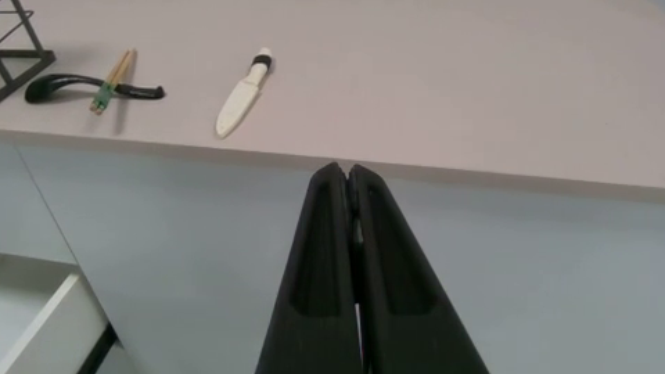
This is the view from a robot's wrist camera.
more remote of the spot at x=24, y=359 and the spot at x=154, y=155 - the spot at x=24, y=359
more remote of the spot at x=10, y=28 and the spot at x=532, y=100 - the spot at x=10, y=28
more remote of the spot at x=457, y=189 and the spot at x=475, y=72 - the spot at x=475, y=72
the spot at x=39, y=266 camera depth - 84.7cm
